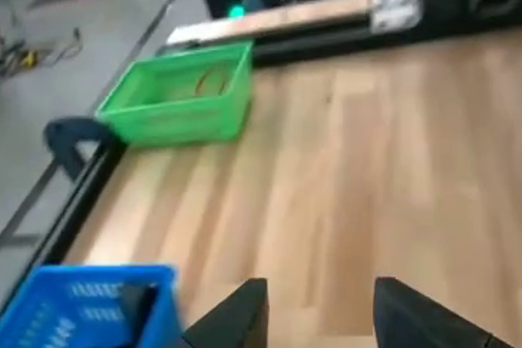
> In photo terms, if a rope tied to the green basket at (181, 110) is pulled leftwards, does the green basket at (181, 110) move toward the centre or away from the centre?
away from the centre
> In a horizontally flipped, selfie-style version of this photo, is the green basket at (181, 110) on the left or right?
right
